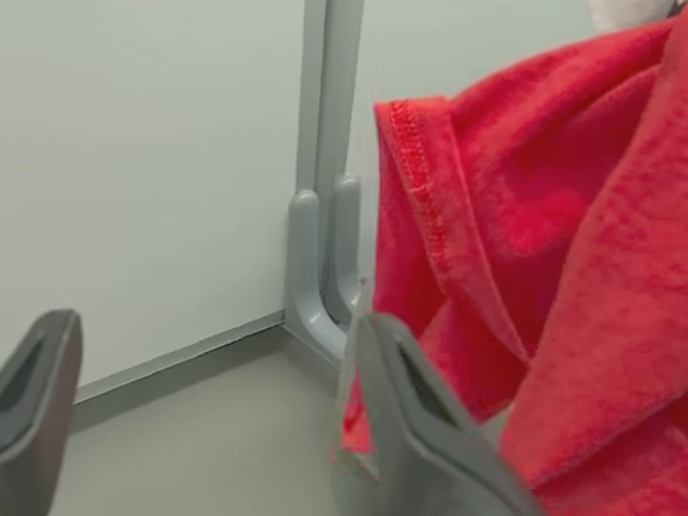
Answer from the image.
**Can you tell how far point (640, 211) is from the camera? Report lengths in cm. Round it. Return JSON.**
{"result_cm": 20}

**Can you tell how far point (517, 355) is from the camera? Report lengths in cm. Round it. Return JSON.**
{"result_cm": 24}

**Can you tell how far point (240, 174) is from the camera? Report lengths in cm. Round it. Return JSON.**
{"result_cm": 78}

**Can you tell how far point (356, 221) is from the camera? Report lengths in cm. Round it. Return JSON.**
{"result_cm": 92}

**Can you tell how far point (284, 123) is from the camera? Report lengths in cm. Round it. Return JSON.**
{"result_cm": 80}

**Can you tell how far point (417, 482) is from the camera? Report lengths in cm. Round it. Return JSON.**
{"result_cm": 9}

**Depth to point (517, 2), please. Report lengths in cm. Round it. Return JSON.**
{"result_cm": 99}

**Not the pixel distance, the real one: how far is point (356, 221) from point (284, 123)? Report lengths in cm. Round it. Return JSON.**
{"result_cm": 18}

